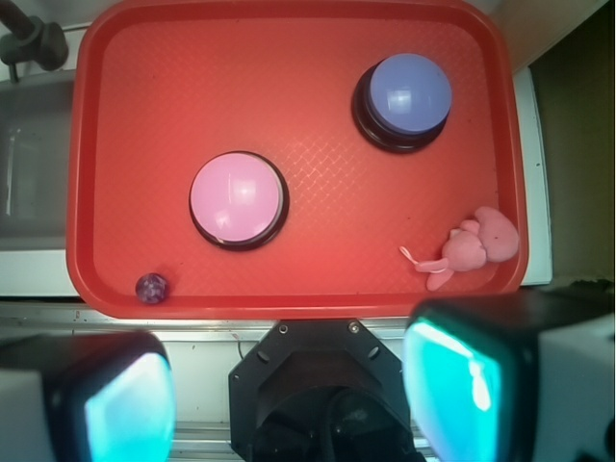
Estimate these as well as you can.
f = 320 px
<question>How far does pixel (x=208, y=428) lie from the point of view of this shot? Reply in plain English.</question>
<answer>Relative to the camera, pixel (x=208, y=428) sits at a depth of 27.6 cm.</answer>
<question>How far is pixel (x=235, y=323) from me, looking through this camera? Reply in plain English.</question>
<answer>The range from the camera to pixel (x=235, y=323) is 28.0 cm.</answer>
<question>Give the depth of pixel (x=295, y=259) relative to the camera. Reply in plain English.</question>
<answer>Relative to the camera, pixel (x=295, y=259) sits at a depth of 28.7 cm.</answer>
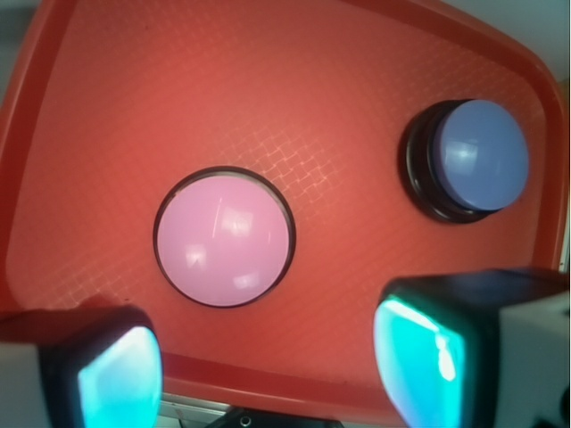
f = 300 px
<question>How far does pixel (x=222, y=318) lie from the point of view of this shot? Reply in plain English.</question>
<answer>Relative to the camera, pixel (x=222, y=318) sits at a depth of 19.2 cm.</answer>
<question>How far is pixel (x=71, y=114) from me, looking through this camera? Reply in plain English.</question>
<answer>The range from the camera to pixel (x=71, y=114) is 18.2 cm.</answer>
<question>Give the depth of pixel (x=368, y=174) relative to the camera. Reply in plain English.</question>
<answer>Relative to the camera, pixel (x=368, y=174) sits at a depth of 20.3 cm.</answer>
